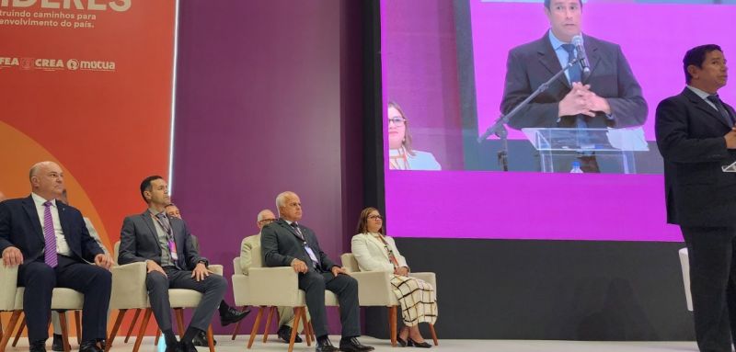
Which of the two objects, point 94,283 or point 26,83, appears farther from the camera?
point 26,83

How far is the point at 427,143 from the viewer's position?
19.0ft

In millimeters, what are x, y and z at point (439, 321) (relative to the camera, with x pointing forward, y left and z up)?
(5520, -555, -1131)

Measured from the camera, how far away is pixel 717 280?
102 inches

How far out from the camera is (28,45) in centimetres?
616

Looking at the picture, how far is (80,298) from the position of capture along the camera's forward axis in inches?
153

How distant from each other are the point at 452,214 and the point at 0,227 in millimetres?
3245

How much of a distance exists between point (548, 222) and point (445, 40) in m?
1.73

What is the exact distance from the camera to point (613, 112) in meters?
5.82

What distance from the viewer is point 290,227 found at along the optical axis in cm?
468

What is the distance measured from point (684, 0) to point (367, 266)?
3.66 meters

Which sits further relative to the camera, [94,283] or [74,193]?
[74,193]

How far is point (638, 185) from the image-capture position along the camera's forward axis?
5.80 metres

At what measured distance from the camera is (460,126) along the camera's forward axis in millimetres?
5793

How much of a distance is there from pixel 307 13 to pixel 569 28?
238cm

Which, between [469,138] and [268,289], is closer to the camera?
[268,289]

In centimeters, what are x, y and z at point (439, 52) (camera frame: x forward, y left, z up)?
(594, -60, 103)

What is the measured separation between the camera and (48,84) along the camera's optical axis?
6129 millimetres

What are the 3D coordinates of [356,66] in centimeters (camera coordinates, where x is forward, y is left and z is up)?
(668, 11, 103)

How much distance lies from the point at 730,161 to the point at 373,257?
286 cm

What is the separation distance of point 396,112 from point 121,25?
2597 mm
